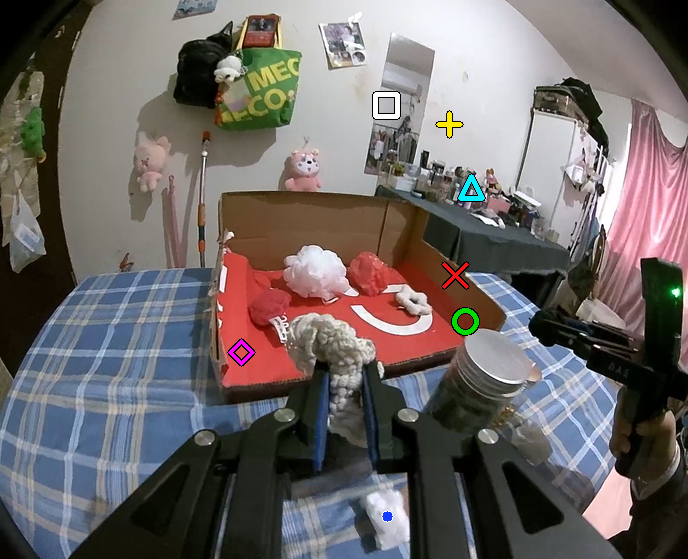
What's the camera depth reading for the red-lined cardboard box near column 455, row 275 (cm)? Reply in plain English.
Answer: The red-lined cardboard box near column 455, row 275 appears at a camera distance of 40.2 cm.
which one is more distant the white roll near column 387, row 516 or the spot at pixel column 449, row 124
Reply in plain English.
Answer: Between the white roll near column 387, row 516 and the spot at pixel column 449, row 124, the more distant from the lens is the spot at pixel column 449, row 124.
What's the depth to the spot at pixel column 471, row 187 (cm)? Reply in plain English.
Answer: Measured from the camera, the spot at pixel column 471, row 187 is 134.5 cm away.
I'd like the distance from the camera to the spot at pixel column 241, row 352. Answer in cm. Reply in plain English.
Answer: In camera coordinates, the spot at pixel column 241, row 352 has a depth of 25.8 cm.
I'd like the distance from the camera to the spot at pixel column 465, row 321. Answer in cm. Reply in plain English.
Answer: The distance between the lens and the spot at pixel column 465, row 321 is 38.1 cm.
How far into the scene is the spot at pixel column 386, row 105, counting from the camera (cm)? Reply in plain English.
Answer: The estimated depth of the spot at pixel column 386, row 105 from the camera is 109.8 cm.
